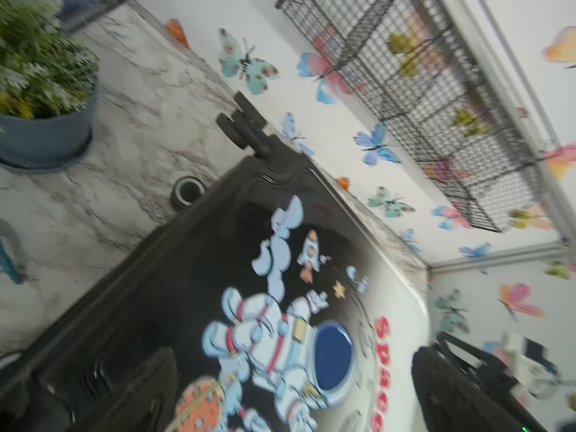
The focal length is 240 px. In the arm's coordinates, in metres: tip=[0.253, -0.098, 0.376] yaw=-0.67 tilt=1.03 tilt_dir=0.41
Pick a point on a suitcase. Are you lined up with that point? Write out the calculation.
Suitcase: pixel (179, 283)
Where the gripper would land, going straight down: (184, 341)
Offset right in the picture ≈ -0.011 m
Offset up in the picture ≈ 0.041 m
Picture right, in the arm's axes = (cos(yaw), sin(yaw)) = (cos(-0.67), sin(-0.67)) = (0.784, -0.621)
Picture up, in the arm's axes = (-sin(yaw), cos(yaw)) = (0.621, 0.784)
Move = offset right × picture right + offset up × picture up = -0.011 × (0.784, -0.621) + 0.041 × (0.621, 0.784) = (0.017, 0.039) m
Goal = tip + move = (0.253, -0.098) + (0.017, 0.039) = (0.270, -0.059) m
Distance to move = √(0.017² + 0.039²) = 0.043 m
Lined up (within 0.02 m)? 0.043 ≥ 0.02, so no
